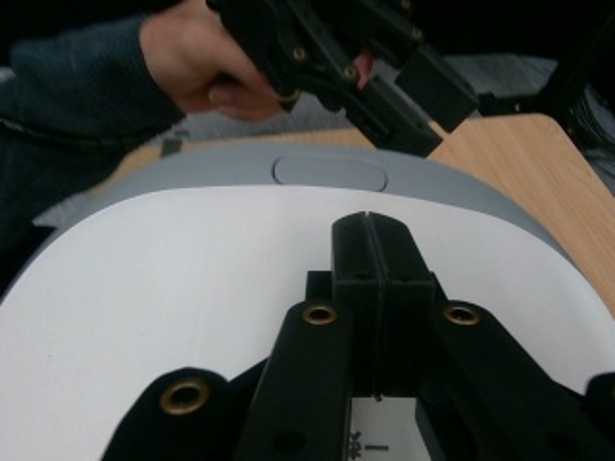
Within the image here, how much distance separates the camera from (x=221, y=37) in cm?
21.0

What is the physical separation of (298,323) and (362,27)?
184mm

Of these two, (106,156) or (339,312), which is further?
(106,156)

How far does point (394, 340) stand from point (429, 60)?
6.40 inches

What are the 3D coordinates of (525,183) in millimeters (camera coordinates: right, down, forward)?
(266, -57, 496)

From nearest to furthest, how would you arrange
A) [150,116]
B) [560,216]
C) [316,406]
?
1. [316,406]
2. [150,116]
3. [560,216]

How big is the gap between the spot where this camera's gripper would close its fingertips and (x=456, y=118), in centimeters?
12.6

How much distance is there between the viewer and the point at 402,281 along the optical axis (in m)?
0.077

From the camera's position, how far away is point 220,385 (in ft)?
0.197

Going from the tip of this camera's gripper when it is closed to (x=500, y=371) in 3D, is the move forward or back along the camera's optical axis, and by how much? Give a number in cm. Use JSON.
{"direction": "back", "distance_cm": 5.4}

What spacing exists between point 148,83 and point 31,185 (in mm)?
113

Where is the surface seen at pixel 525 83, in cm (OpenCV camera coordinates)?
(80.2, -54.0, 149.5)

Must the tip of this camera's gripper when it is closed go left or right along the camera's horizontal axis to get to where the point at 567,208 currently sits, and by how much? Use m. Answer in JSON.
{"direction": "right", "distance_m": 0.294}

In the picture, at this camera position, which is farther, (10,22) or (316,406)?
(10,22)

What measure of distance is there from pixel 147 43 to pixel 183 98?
36 mm

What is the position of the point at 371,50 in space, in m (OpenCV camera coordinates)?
(0.034, -0.094, 0.216)

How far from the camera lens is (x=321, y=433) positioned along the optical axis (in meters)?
0.049

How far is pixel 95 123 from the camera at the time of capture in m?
0.266

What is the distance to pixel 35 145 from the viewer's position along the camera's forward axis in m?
0.264

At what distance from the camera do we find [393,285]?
2.99 inches

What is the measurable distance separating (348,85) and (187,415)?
0.149 m

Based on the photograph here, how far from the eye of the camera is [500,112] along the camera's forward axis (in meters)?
1.445

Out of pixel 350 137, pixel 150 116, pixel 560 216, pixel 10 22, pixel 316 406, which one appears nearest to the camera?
pixel 316 406

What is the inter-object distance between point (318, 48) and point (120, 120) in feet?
0.510

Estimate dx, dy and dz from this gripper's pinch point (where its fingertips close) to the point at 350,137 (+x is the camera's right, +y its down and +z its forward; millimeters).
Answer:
(45, -130, 441)

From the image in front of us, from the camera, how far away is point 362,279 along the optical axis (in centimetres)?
7.8

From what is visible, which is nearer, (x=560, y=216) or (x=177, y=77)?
(x=177, y=77)
